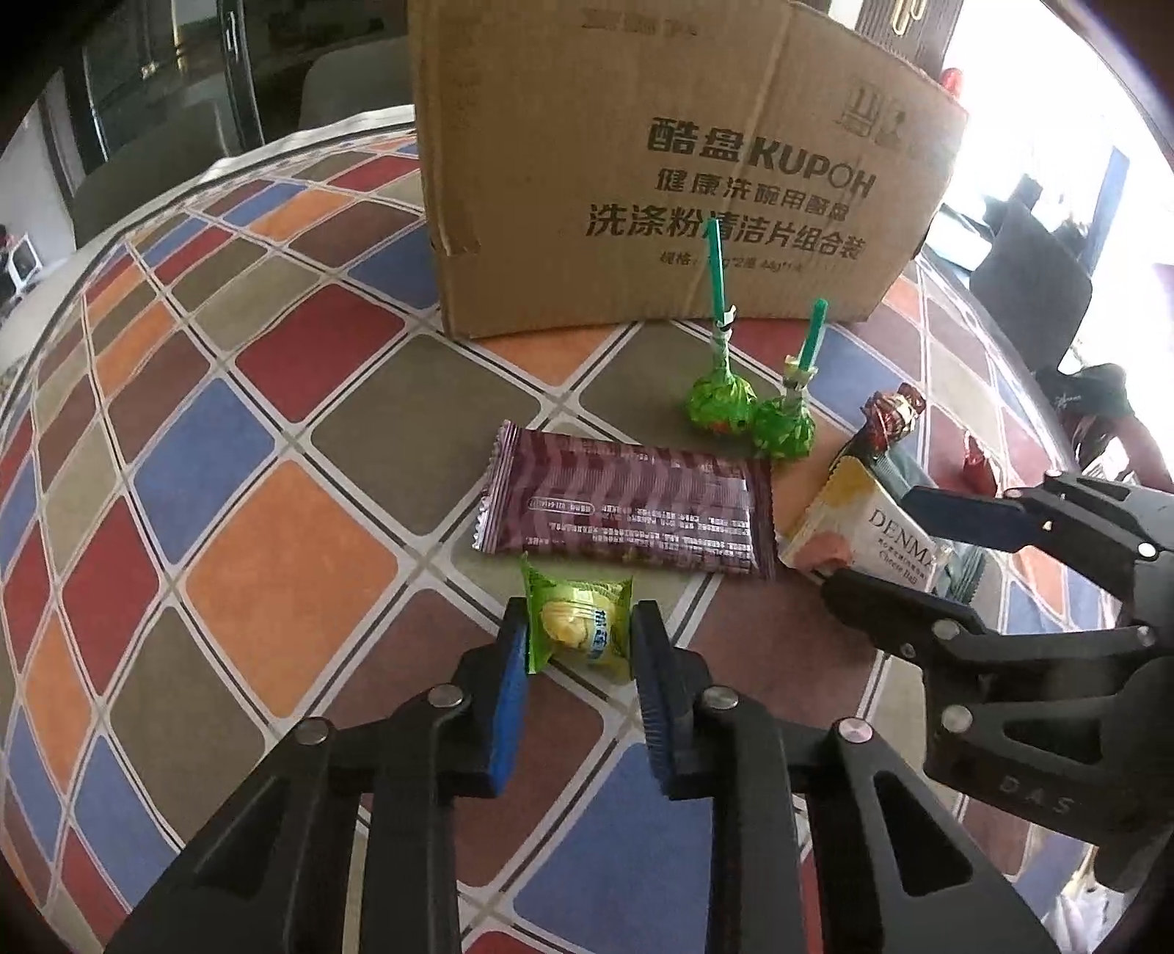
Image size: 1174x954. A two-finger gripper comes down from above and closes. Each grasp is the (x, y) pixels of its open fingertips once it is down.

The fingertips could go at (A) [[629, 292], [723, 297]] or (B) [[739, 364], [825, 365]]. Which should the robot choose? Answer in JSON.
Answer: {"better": "B", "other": "off_balance"}

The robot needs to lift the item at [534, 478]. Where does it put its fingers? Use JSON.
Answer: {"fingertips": [[627, 605], [640, 423]]}

